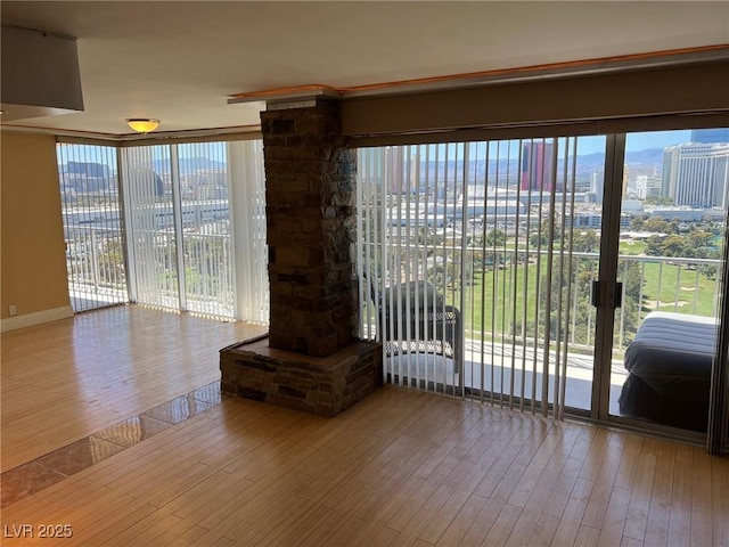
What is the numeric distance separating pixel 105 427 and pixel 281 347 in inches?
52.7

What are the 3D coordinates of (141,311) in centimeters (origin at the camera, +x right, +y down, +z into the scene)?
(-290, 50, 697)

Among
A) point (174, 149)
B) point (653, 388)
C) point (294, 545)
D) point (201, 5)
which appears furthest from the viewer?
point (174, 149)

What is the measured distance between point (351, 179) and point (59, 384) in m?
2.99

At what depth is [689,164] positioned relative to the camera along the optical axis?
3156 millimetres

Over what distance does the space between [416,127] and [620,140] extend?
1291mm

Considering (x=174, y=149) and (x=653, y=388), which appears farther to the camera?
(x=174, y=149)

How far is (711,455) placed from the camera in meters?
3.21

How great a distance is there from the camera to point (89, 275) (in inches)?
278

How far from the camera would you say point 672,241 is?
3.29 m

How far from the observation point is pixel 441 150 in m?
3.79

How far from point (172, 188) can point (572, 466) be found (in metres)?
5.54

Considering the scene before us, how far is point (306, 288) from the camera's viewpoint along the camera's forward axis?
404cm

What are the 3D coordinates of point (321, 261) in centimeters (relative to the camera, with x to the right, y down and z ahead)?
(-32, -9, 397)

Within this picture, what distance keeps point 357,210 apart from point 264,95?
1101 millimetres

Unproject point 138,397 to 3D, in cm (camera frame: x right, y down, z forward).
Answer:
(-178, 97, 421)

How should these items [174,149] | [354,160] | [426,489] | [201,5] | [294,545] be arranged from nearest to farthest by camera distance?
1. [201,5]
2. [294,545]
3. [426,489]
4. [354,160]
5. [174,149]

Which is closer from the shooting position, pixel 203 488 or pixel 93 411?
pixel 203 488

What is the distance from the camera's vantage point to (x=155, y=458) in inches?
128

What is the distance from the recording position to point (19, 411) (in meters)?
3.97

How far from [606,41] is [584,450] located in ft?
7.62

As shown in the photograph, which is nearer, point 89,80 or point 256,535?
point 256,535

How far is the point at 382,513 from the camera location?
2.71 meters
